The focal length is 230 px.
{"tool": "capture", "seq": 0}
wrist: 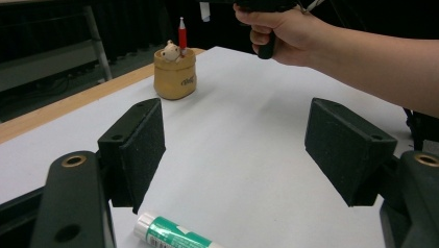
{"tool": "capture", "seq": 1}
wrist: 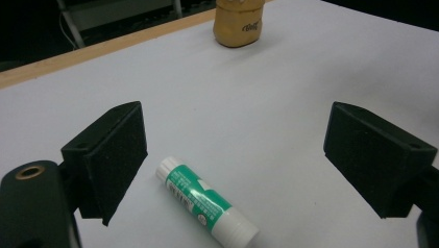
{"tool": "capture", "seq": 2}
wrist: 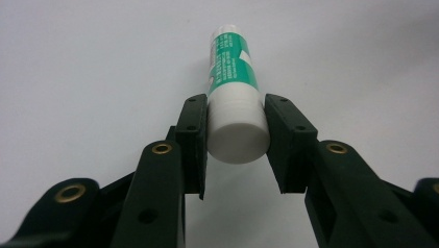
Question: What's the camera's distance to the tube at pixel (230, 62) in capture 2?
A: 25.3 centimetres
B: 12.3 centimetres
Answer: B

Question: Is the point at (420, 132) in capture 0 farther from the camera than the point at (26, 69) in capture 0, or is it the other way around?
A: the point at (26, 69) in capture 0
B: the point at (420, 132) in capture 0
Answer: A

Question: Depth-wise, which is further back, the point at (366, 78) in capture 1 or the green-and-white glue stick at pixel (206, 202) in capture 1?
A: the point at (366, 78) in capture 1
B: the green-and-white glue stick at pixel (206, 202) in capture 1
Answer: A

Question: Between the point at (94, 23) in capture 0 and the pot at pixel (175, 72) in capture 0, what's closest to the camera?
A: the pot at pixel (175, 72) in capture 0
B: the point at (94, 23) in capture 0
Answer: A

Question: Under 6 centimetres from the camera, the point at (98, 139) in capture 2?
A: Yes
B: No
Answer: B

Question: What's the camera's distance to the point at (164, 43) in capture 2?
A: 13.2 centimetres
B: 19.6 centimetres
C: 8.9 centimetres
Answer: B

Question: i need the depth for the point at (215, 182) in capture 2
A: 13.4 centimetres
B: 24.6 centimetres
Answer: A

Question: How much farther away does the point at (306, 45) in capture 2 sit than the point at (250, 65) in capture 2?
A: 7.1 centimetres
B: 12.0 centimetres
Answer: A

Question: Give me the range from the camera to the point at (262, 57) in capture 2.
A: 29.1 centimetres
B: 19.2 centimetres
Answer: B

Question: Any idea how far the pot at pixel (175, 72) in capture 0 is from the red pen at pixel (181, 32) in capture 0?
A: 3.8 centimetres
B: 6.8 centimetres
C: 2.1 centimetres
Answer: B

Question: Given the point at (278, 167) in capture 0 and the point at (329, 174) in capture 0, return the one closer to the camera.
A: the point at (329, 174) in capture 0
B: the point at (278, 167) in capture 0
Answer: A

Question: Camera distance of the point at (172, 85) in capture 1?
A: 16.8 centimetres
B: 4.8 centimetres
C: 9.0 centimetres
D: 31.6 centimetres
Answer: D

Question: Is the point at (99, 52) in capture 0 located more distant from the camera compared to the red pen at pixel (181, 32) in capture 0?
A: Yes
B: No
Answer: A

